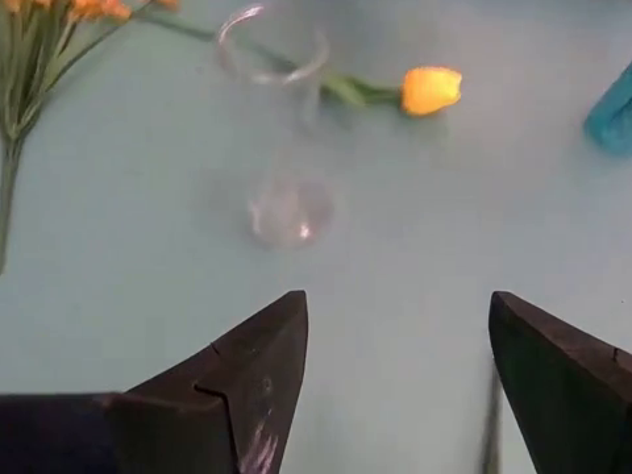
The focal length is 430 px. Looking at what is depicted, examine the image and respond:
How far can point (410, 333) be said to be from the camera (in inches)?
10.40

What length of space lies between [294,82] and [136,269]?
7.39 inches

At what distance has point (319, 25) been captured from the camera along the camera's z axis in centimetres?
37.6

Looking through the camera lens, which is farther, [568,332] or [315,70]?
[315,70]

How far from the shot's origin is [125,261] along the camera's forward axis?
287 mm

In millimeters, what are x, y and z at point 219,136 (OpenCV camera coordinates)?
(-72, -76, 329)

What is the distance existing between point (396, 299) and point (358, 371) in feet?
0.17

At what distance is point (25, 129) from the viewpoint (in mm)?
329

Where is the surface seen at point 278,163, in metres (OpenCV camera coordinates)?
(-0.027, -0.054, 0.318)

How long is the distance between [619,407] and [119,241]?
294 millimetres

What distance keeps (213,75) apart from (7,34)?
0.16 m

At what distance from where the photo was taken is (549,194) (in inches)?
12.04

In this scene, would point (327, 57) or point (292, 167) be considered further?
point (327, 57)

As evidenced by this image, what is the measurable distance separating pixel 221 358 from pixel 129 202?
0.26m

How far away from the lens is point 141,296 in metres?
0.28

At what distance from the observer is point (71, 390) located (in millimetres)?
255

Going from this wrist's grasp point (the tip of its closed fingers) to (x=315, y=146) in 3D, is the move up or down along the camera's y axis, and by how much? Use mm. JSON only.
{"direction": "up", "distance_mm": 87}

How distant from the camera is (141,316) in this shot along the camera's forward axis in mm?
272

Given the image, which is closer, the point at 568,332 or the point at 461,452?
the point at 568,332

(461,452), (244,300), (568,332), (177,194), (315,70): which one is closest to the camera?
(568,332)

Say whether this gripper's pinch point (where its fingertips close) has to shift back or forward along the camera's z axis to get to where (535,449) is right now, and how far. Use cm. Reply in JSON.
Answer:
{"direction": "back", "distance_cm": 2.8}

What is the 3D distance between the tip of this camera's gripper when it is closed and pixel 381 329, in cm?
16.4

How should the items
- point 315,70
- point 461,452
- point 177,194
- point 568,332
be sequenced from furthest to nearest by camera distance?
point 315,70
point 177,194
point 461,452
point 568,332

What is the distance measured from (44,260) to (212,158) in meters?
0.12

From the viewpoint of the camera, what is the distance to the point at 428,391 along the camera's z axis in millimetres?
249

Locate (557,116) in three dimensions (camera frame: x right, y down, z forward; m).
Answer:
(0.203, -0.102, 0.337)

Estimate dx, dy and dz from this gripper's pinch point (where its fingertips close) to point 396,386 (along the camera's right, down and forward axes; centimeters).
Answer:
(2.6, 7.1, 14.4)
